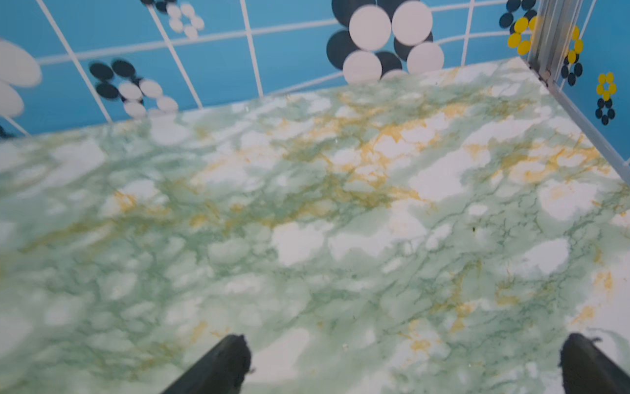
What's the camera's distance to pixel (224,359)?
9.5 cm
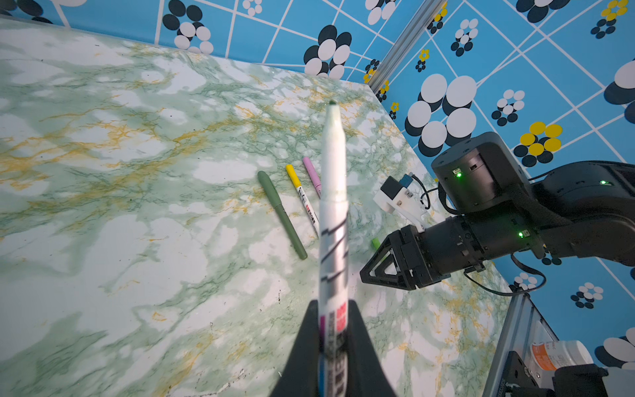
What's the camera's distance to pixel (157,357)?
19.3 cm
